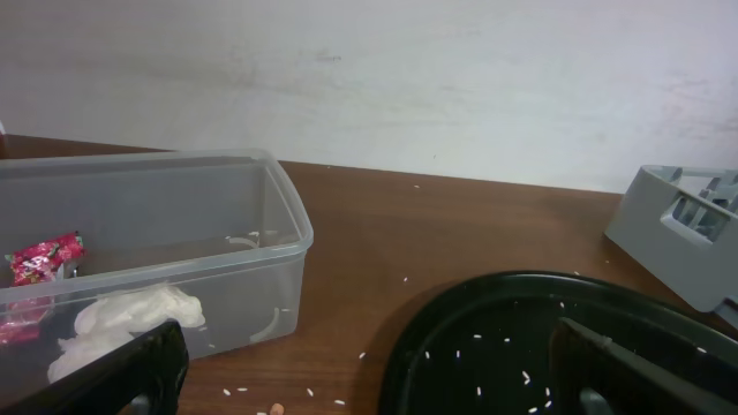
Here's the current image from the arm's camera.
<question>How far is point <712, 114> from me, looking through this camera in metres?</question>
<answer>0.598 m</answer>
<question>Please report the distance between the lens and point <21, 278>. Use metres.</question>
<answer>0.321 m</answer>
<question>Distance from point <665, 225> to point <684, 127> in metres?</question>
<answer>0.279 m</answer>
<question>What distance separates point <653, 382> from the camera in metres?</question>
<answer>0.063 m</answer>
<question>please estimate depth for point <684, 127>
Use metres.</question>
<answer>0.609 m</answer>
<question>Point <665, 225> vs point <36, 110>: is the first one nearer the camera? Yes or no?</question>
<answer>yes</answer>
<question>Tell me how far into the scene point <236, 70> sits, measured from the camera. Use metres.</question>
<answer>0.561 m</answer>
